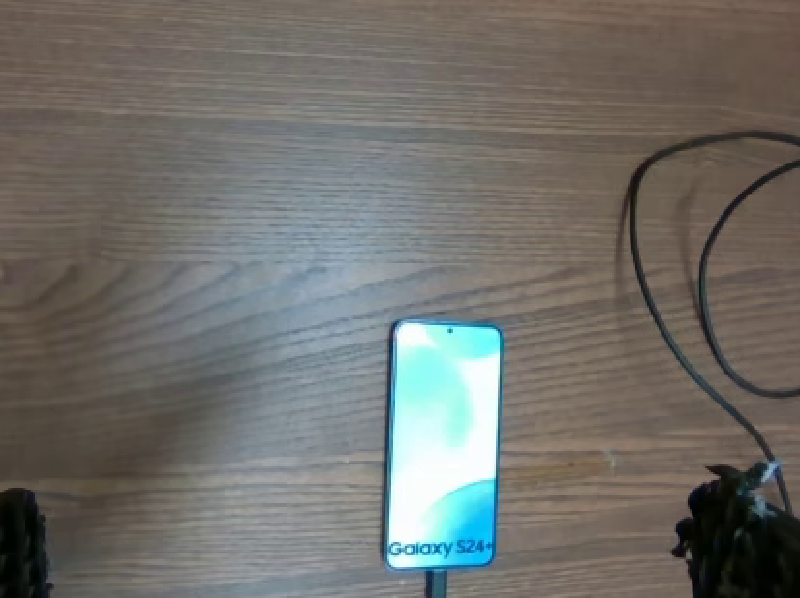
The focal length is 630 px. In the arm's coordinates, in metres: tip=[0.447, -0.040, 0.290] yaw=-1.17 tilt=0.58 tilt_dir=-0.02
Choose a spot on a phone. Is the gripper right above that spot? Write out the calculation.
Phone: pixel (446, 351)
Spot straight below the gripper: (220, 385)
Error right in the picture: about 0.142 m
Error up in the picture: about 0.022 m
Picture right, in the arm's axes = (cos(yaw), sin(yaw)) = (cos(-1.17), sin(-1.17)) = (0.390, -0.921)
Picture up, in the arm's axes = (-sin(yaw), cos(yaw)) = (0.921, 0.390)
Move = error right * picture right + error up * picture up = 0.142 * (0.390, -0.921) + 0.022 * (0.921, 0.390) = (0.076, -0.122) m
Target = tip + move = (0.447, -0.040) + (0.076, -0.122) = (0.523, -0.162) m
Length of the move = sqrt(0.076^2 + (-0.122)^2) = 0.144 m
Lined up (within 0.02 m)? 0.144 >= 0.02, so no
